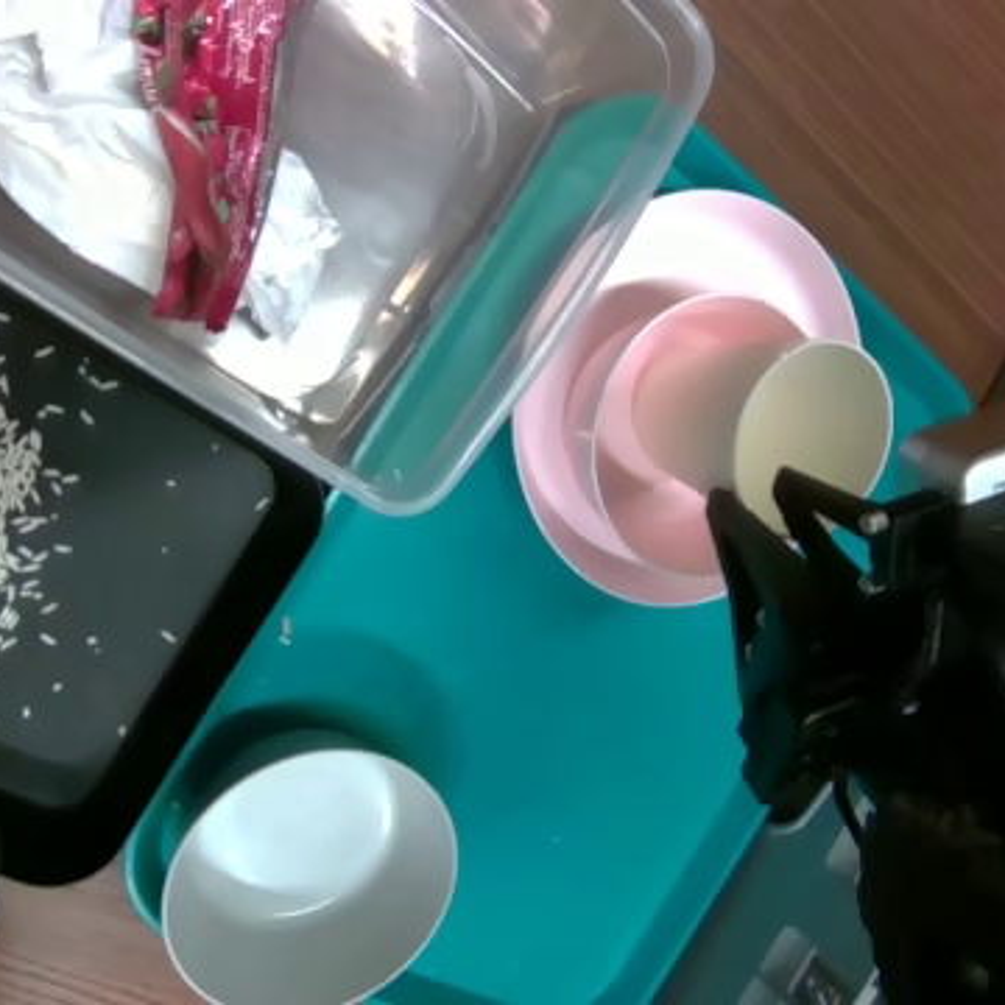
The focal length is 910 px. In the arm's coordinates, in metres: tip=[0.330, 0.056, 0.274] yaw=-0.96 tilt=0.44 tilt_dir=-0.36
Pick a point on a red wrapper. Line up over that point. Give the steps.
Red wrapper: pixel (210, 40)
Where the gripper would land: (168, 447)
Error right in the image: about 0.014 m
Error up in the image: about 0.135 m
Image right, in the arm's axes = (cos(yaw), sin(yaw)) = (cos(-0.96), sin(-0.96)) = (0.574, -0.819)
Image up, in the arm's axes = (-sin(yaw), cos(yaw)) = (0.819, 0.574)
Move = error right * image right + error up * image up = 0.014 * (0.574, -0.819) + 0.135 * (0.819, 0.574) = (0.119, 0.066) m
New position = tip + move = (0.330, 0.056) + (0.119, 0.066) = (0.449, 0.122) m
Length of the move = sqrt(0.119^2 + 0.066^2) = 0.136 m
Already lined up (within 0.02 m)? 0.136 >= 0.02, so no
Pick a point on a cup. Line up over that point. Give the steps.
Cup: pixel (308, 889)
Where the gripper would land: (168, 447)
Error right in the image: about 0.052 m
Error up in the image: about -0.205 m
Image right, in the arm's axes = (cos(yaw), sin(yaw)) = (cos(-0.96), sin(-0.96)) = (0.574, -0.819)
Image up, in the arm's axes = (-sin(yaw), cos(yaw)) = (0.819, 0.574)
Move = error right * image right + error up * image up = 0.052 * (0.574, -0.819) + (-0.205) * (0.819, 0.574) = (-0.138, -0.160) m
New position = tip + move = (0.330, 0.056) + (-0.138, -0.160) = (0.192, -0.104) m
Length of the move = sqrt((-0.138)^2 + (-0.160)^2) = 0.211 m
Already lined up (within 0.02 m)? 0.211 >= 0.02, so no
